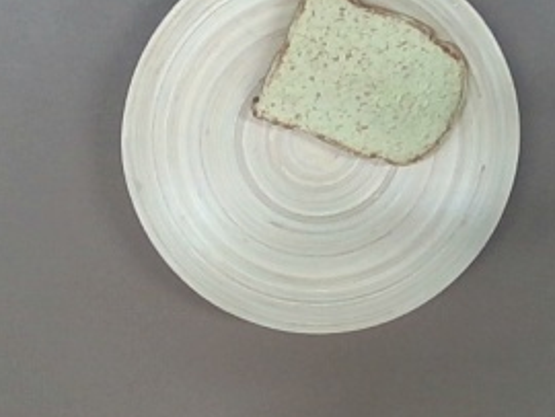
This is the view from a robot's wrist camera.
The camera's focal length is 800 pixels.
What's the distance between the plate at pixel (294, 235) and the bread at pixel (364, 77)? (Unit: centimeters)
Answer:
14.0 cm
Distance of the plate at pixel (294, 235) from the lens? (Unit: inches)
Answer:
25.4 in
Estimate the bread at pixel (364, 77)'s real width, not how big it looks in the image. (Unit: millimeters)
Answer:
140 mm
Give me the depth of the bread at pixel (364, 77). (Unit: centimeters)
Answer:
59.5 cm
